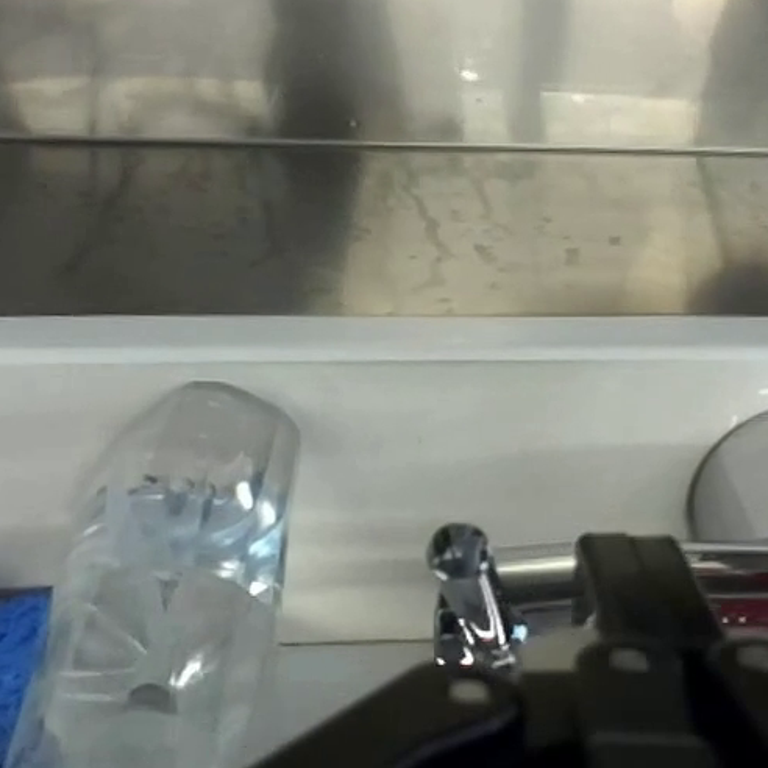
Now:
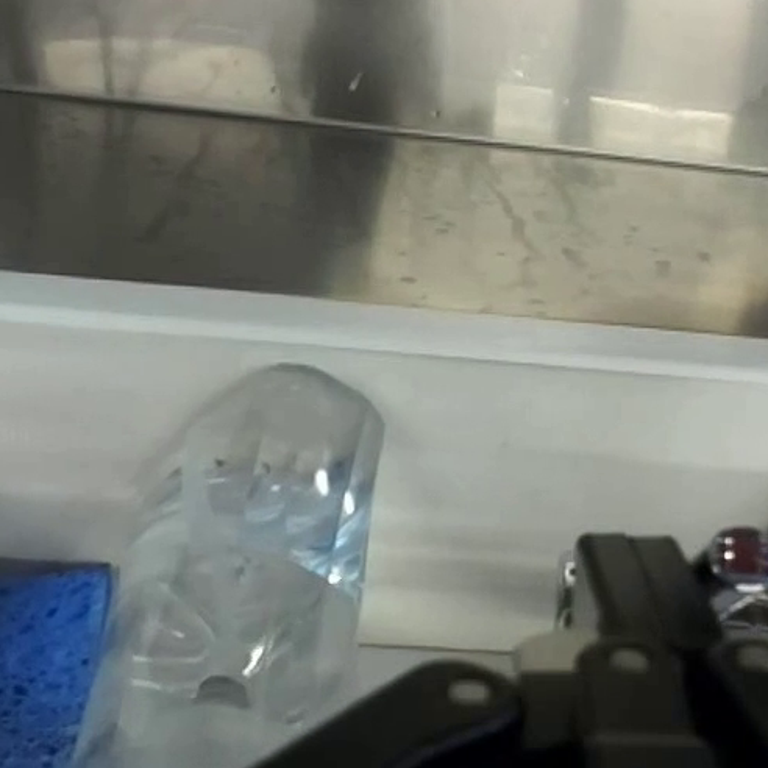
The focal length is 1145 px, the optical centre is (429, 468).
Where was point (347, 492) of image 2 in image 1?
[266, 501]
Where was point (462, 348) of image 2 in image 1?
[371, 351]
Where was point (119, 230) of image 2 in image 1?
[42, 265]
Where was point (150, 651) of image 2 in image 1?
[76, 666]
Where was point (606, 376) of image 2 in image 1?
[512, 366]
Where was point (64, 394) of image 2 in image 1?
out of view
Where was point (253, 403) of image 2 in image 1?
[172, 421]
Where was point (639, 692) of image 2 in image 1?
on the gripper
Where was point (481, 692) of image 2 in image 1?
on the gripper
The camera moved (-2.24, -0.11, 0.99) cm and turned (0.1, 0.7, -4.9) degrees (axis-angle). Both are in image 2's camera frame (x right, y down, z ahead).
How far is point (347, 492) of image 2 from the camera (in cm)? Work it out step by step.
In image 1: (266, 501)
Lens distortion: small
Corrected for the turn = (266, 501) rotated by (-0.1, -0.7, 4.9) degrees = (249, 488)
Disparity in x = 249 - 347 = -98 px
Pixels from centre = 249 - 429 = -180 px
Depth = (focal length * move right - pixels from centre * move ahead) / disparity = (1145 * (-2.24) - (-180) * 0.99) / (-98) = (-2564.8 - (-178.2)) / (-98) = -2386.6 / (-98) = 24.4 cm
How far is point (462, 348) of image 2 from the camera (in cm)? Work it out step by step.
In image 1: (371, 351)
Lens distortion: small
Corrected for the turn = (371, 351) rotated by (-0.1, -0.7, 4.9) degrees = (367, 348)
Disparity in x = 367 - 462 = -95 px
Pixels from centre = 367 - 429 = -62 px
Depth = (focal length * move right - pixels from centre * move ahead) / disparity = (1145 * (-2.24) - (-62) * 0.99) / (-95) = (-2564.8 - (-61.38)) / (-95) = -2503.42 / (-95) = 26.4 cm
